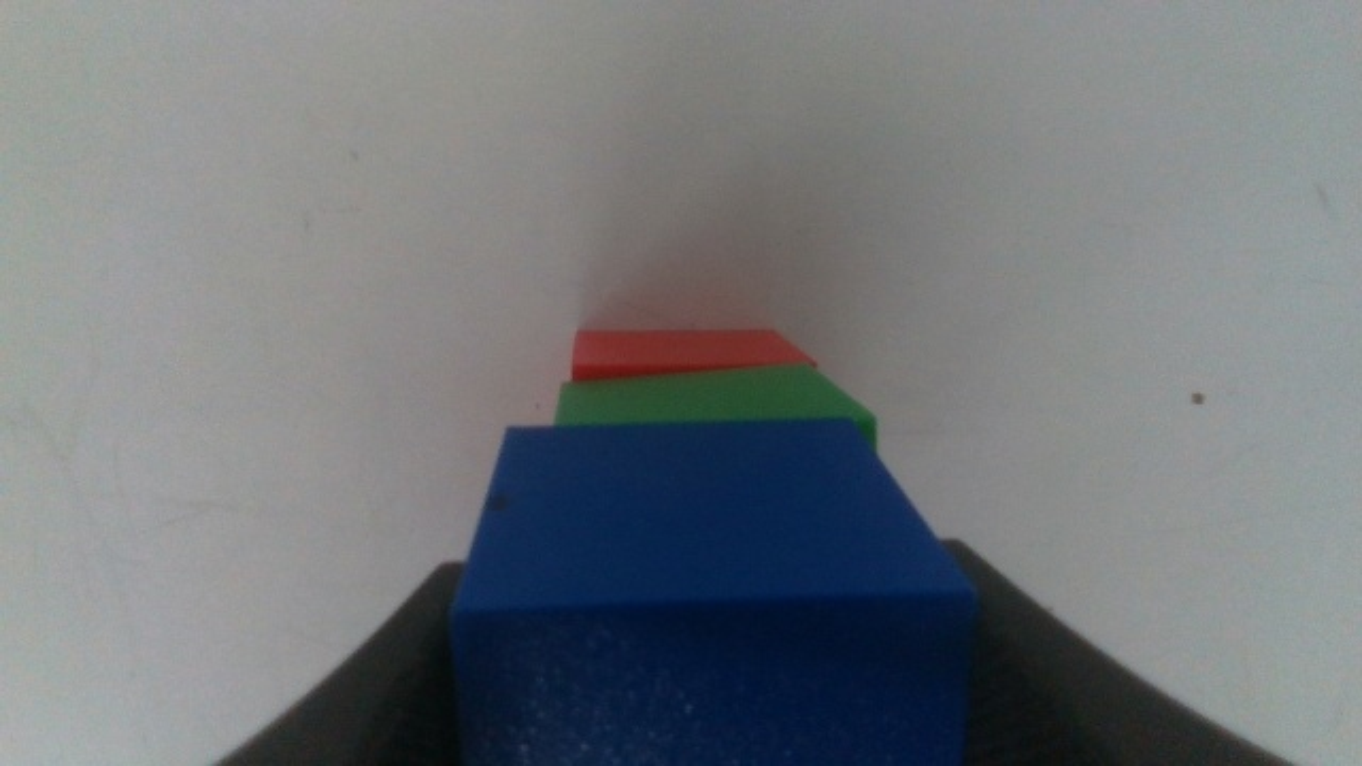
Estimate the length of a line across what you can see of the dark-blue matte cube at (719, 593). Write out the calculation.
Real size ≈ 5.4 cm
Opposite edges: (460, 593), (971, 593)
Size in pixels = 971 - 460 = 511 px
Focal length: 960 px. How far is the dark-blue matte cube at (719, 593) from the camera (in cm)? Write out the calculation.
Distance = focal length · real size / size in pixels = 960 · 5.4 / 511 = 10.1 cm
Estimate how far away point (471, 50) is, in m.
0.222
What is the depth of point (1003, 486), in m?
0.250
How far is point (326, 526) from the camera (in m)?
0.238
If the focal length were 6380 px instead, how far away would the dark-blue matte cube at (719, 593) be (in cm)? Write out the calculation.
Distance = focal length · real size / size in pixels = 6380 · 5.4 / 511 = 67.4 cm
